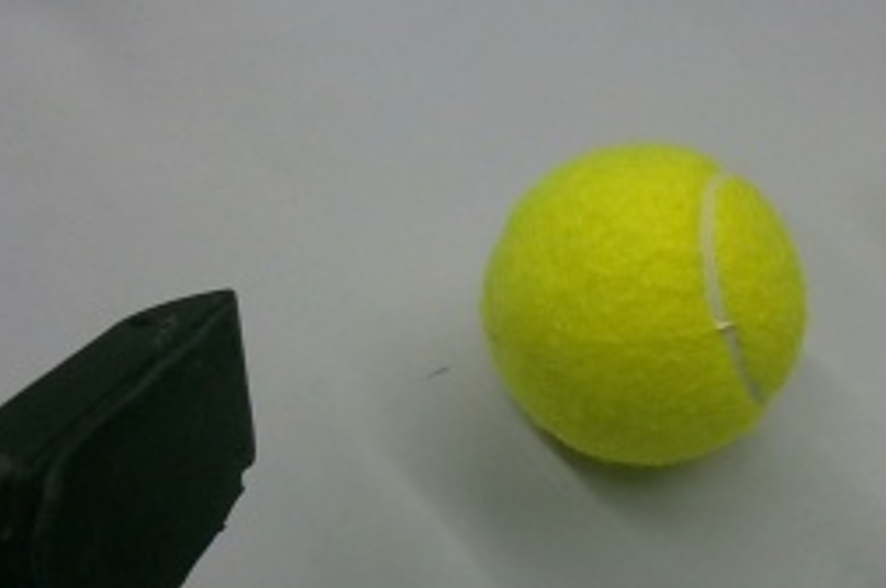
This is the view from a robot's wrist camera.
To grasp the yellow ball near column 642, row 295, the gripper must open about 5.8 cm.
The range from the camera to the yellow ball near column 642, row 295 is 13.0 cm.
